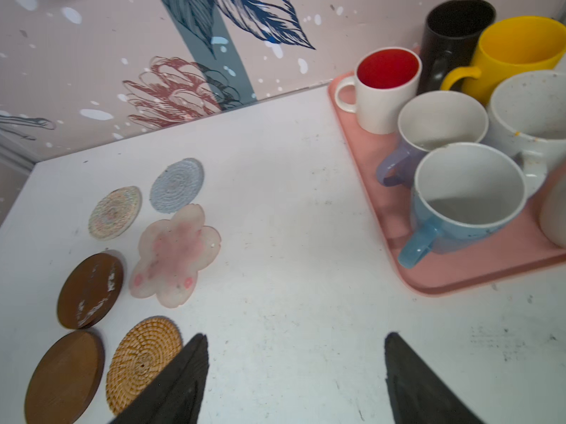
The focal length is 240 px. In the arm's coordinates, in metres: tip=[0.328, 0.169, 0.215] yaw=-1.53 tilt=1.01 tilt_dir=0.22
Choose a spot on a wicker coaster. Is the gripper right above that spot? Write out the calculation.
Wicker coaster: at (137, 363)
Spot straight below the gripper: (346, 350)
Error right in the picture ≈ -0.269 m
Error up in the picture ≈ -0.011 m
Picture right, in the arm's axes = (cos(yaw), sin(yaw)) = (cos(-1.53), sin(-1.53)) = (0.041, -0.999)
Picture up, in the arm's axes = (-sin(yaw), cos(yaw)) = (0.999, 0.041)
Move = error right * picture right + error up * picture up = -0.269 * (0.041, -0.999) + (-0.011) * (0.999, 0.041) = (-0.022, 0.268) m
Target = tip + move = (0.328, 0.169) + (-0.022, 0.268) = (0.306, 0.437) m
Distance to move = sqrt((-0.022)^2 + 0.268^2) = 0.269 m
Lined up (within 0.02 m)? 0.269 >= 0.02, so no
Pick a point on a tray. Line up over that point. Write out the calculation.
Tray: at (473, 271)
Spot straight below the gripper: (346, 350)
Error right in the picture ≈ 0.147 m
Error up in the picture ≈ 0.069 m
Picture right, in the arm's axes = (cos(yaw), sin(yaw)) = (cos(-1.53), sin(-1.53)) = (0.041, -0.999)
Picture up, in the arm's axes = (-sin(yaw), cos(yaw)) = (0.999, 0.041)
Move = error right * picture right + error up * picture up = 0.147 * (0.041, -0.999) + 0.069 * (0.999, 0.041) = (0.075, -0.144) m
Target = tip + move = (0.328, 0.169) + (0.075, -0.144) = (0.403, 0.025) m
Distance to move = sqrt(0.075^2 + (-0.144)^2) = 0.162 m
Lined up before moving (within 0.02 m)? 0.162 >= 0.02, so no
